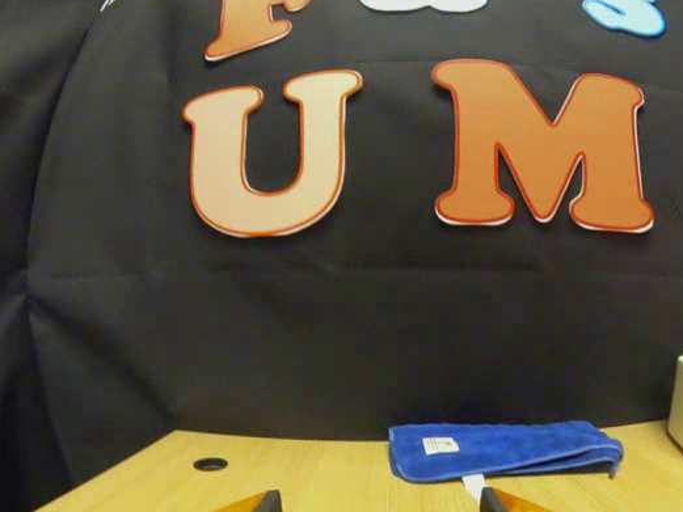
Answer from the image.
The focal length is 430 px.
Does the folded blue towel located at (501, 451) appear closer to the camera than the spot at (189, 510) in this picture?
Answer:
No
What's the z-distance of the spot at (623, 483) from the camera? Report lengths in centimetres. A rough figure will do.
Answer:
39 cm
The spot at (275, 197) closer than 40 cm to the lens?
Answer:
No
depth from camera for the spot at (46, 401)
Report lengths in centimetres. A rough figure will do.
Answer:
66 cm
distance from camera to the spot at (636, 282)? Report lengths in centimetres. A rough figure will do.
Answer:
56 cm
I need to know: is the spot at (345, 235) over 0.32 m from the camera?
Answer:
Yes
